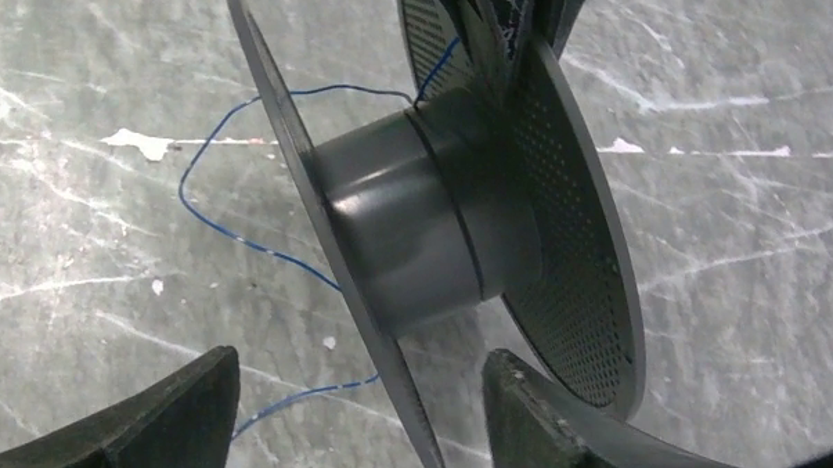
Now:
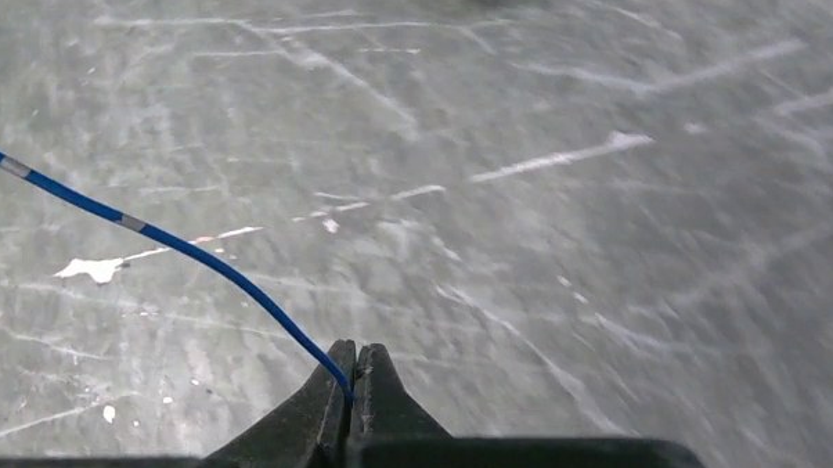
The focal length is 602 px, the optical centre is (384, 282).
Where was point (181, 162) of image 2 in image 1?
[238, 55]
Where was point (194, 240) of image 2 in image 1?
[247, 140]
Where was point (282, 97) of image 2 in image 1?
[343, 16]
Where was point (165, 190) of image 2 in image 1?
[220, 80]
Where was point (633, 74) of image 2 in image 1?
[641, 88]
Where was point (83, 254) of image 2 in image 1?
[133, 125]
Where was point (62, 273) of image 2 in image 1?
[110, 140]
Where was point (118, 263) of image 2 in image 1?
[169, 144]
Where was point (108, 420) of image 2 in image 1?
[157, 293]
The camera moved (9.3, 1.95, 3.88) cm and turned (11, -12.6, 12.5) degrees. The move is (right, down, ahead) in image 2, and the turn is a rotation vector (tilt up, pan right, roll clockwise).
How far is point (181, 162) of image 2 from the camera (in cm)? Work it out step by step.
Match in image 1: (238, 55)
Lens distortion: small
Without the rotation = (238, 55) rotated by (-11, 12.6, -12.5) degrees = (346, 204)
Disparity in x = 346 - 181 = 165 px
Pixels from centre = 346 - 384 = -38 px
Depth = (focal length * move right - pixels from centre * move ahead) / disparity = (602 * 9.3 - (-38) * 3.88) / 165 = (5598.6 - (-147.44)) / 165 = 5746.04 / 165 = 34.8 cm
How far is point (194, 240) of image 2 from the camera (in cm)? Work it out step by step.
Match in image 1: (247, 140)
Lens distortion: small
Without the rotation = (247, 140) rotated by (-11, 12.6, -12.5) degrees = (369, 277)
Disparity in x = 369 - 194 = 175 px
Pixels from centre = 369 - 384 = -15 px
Depth = (focal length * move right - pixels from centre * move ahead) / disparity = (602 * 9.3 - (-15) * 3.88) / 175 = (5598.6 - (-58.2)) / 175 = 5656.8 / 175 = 32.3 cm
